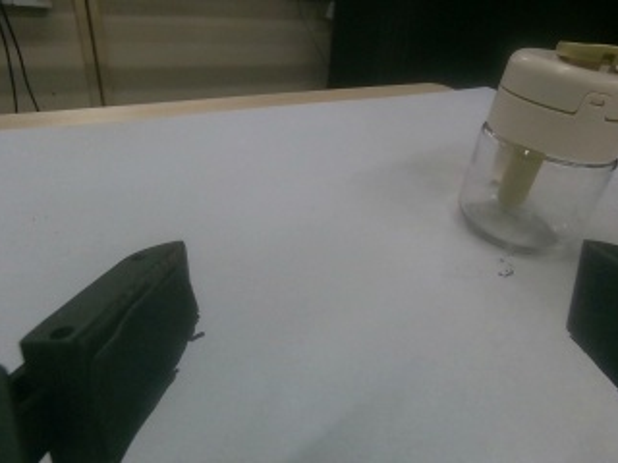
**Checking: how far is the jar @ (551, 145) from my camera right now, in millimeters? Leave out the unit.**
229

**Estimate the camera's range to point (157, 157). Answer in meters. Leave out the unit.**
0.322

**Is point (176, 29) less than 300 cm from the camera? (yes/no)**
Yes.

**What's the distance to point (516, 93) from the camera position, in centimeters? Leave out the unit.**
23.4

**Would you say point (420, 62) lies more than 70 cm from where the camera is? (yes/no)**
Yes.

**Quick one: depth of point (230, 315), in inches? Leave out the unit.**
7.8

